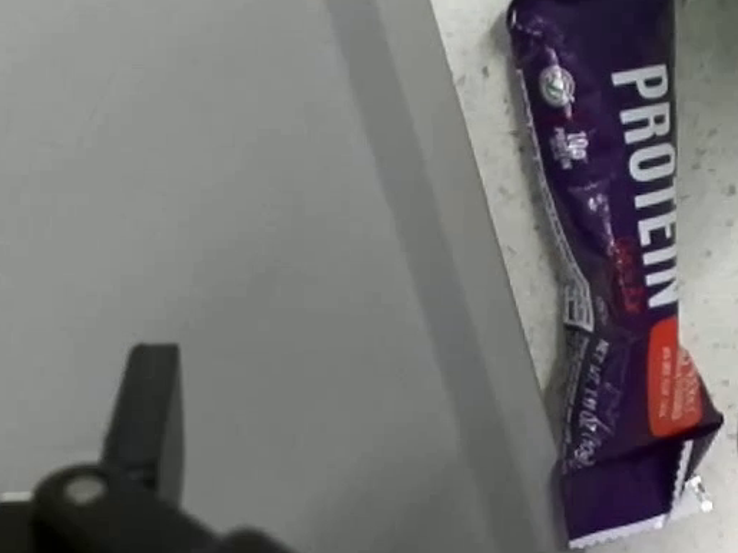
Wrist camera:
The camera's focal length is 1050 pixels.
**Question:** How far does the purple-wrapped protein bar at <616, 252> lie from the point of view of this shot?
**Answer:** Looks like 25.6 centimetres.

**Question:** How far back from the lens is the spot at <254, 325>?
**Answer:** 26.3 centimetres or so.

**Question:** Where along the depth axis is the spot at <265, 207>, counting from the camera?
**Answer:** 25.5 centimetres from the camera.

**Question:** the depth at the spot at <661, 262>?
**Answer:** About 25.7 centimetres.

